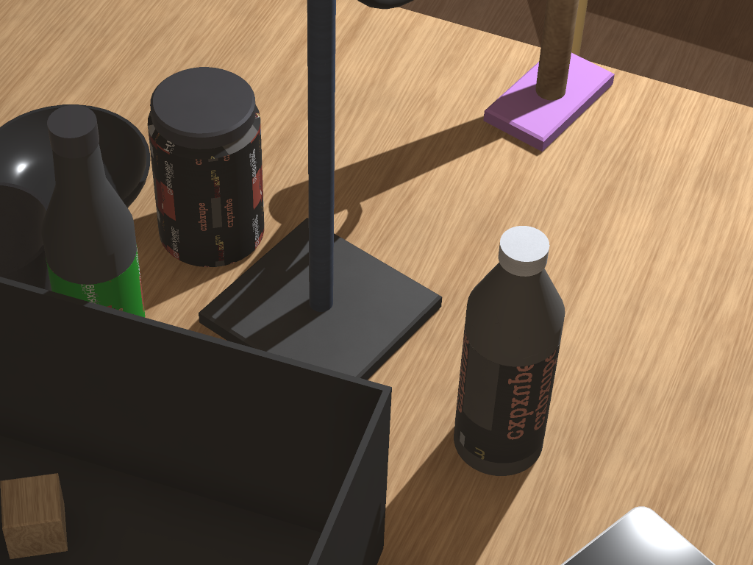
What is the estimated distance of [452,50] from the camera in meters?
1.42

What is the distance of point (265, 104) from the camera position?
137.0 centimetres

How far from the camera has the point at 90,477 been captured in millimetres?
1111

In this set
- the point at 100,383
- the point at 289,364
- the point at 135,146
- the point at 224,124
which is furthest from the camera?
the point at 135,146

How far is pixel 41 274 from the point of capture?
112.4cm

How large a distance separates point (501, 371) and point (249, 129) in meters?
0.27

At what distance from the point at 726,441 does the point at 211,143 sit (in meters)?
0.41

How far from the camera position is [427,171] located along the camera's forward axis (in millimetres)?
1321

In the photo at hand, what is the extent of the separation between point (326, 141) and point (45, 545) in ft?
1.04

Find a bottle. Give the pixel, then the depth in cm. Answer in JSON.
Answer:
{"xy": [509, 358], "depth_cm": 103.1}

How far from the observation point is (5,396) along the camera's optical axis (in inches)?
43.06

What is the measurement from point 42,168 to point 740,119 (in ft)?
1.88

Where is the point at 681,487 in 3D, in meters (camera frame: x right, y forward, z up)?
(0.207, 1.122, -0.139)

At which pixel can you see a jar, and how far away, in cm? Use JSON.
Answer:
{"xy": [207, 166], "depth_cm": 116.0}

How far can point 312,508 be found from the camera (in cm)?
106.9

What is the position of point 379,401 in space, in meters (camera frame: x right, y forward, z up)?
(0.001, 0.950, -0.068)

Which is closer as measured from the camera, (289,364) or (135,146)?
(289,364)

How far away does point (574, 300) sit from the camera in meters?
1.23

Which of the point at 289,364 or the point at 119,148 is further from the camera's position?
the point at 119,148
